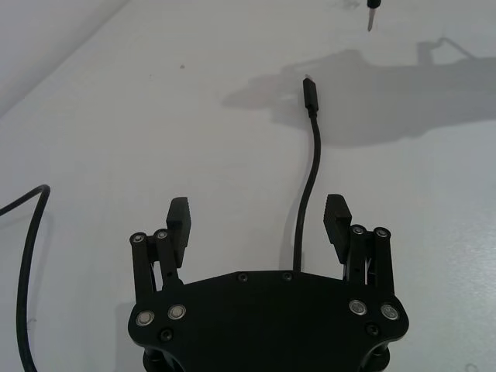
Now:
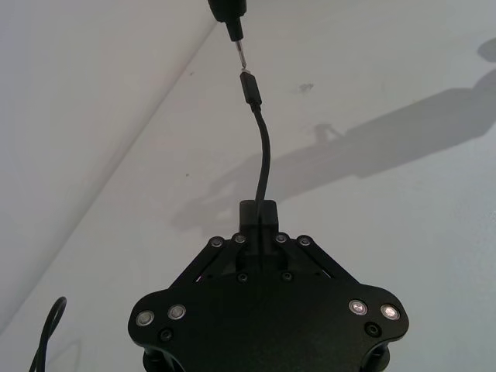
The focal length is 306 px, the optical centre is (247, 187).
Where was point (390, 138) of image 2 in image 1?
[434, 96]
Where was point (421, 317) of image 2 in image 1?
[412, 288]
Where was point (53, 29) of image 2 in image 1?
out of view
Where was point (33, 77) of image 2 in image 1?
out of view
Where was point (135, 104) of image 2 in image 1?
out of view
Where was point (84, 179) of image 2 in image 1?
[65, 37]
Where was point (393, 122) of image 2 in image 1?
[442, 79]
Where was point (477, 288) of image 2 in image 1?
[476, 275]
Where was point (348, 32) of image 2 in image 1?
out of view
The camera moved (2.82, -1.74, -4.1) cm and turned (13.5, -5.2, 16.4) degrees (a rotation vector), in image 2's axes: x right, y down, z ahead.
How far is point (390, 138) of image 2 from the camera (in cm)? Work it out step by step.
Match in image 1: (434, 96)
Lens distortion: small
Corrected for the turn = (434, 96) rotated by (-13.5, 5.2, -16.4) degrees = (437, 115)
Disparity in x = 437 − 390 = 47 px
Pixels from centre = 437 − 247 = 190 px
Depth = (focal length × move right − pixels from centre × move ahead) / disparity = (306 × 2.82 − 190 × (-4.1)) / 47 = (862.92 − (-779)) / 47 = 1641.92 / 47 = 34.9 cm
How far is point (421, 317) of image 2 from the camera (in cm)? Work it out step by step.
Match in image 1: (412, 288)
Lens distortion: small
Corrected for the turn = (412, 288) rotated by (-13.5, 5.2, -16.4) degrees = (506, 318)
Disparity in x = 506 − 421 = 85 px
Pixels from centre = 506 − 247 = 259 px
Depth = (focal length × move right − pixels from centre × move ahead) / disparity = (306 × 2.82 − 259 × (-4.1)) / 85 = (862.92 − (-1061.9)) / 85 = 1924.82 / 85 = 22.6 cm
